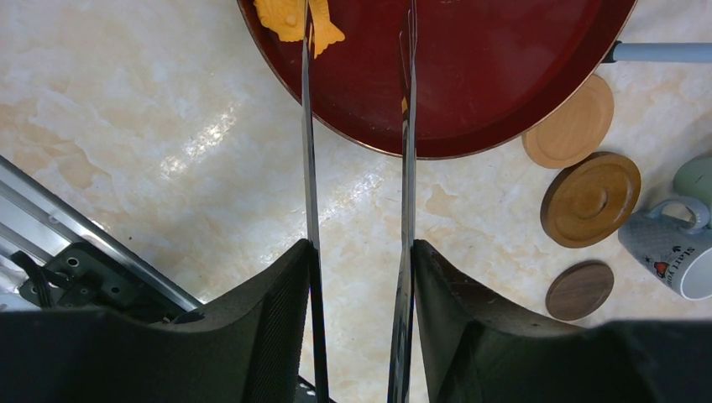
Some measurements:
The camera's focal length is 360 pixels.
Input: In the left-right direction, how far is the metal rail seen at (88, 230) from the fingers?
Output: 225 millimetres left.
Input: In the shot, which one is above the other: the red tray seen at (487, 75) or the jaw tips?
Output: The red tray seen at (487, 75).
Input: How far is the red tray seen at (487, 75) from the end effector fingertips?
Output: 223 millimetres.
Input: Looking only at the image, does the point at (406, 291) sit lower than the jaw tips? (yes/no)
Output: Yes.
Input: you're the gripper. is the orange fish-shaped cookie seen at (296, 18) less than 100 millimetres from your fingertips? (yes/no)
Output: No.
